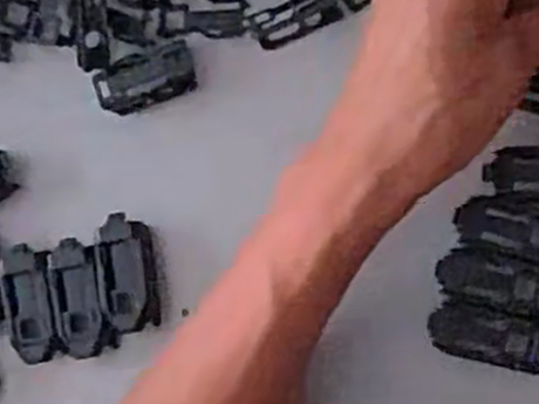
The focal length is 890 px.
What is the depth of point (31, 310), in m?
0.381
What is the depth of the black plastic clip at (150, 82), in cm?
38.7
